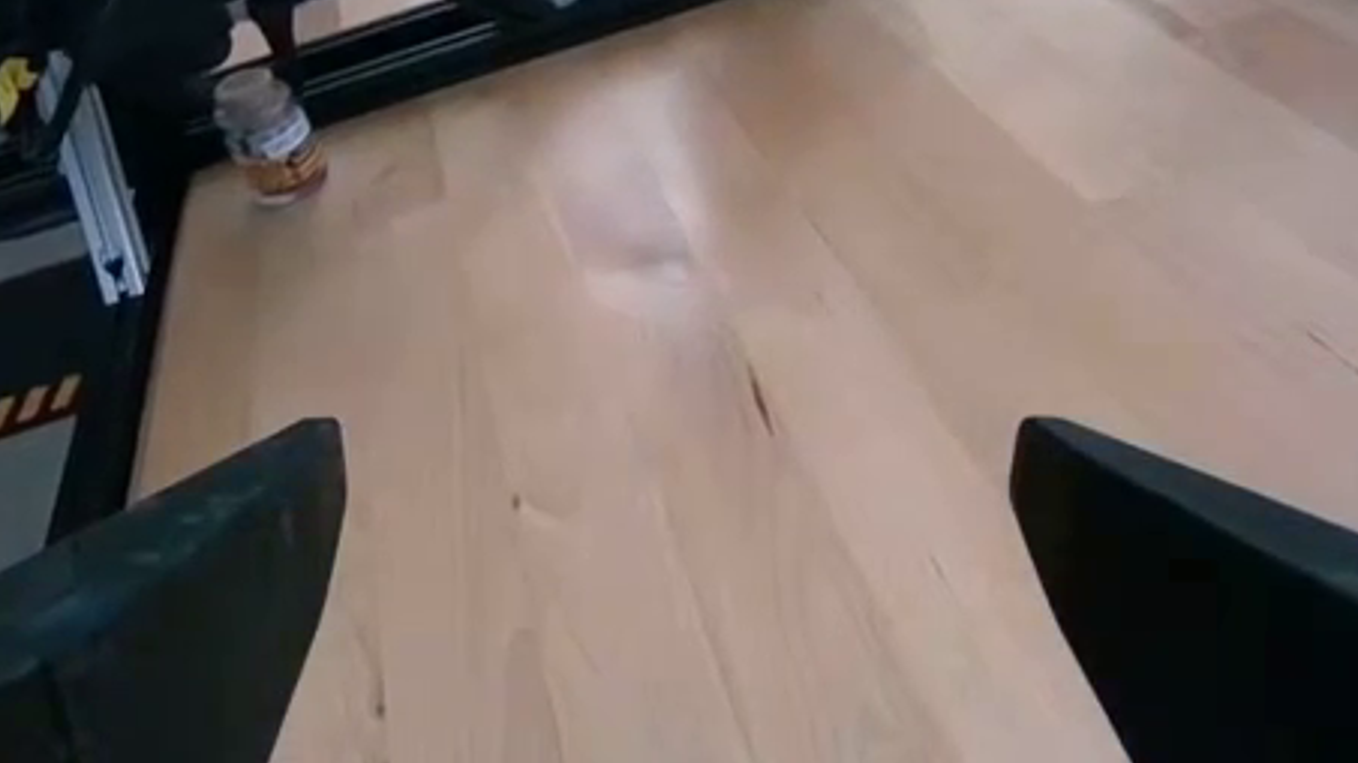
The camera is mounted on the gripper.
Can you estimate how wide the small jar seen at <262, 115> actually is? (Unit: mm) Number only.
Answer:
40
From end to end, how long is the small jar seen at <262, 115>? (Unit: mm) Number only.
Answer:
66
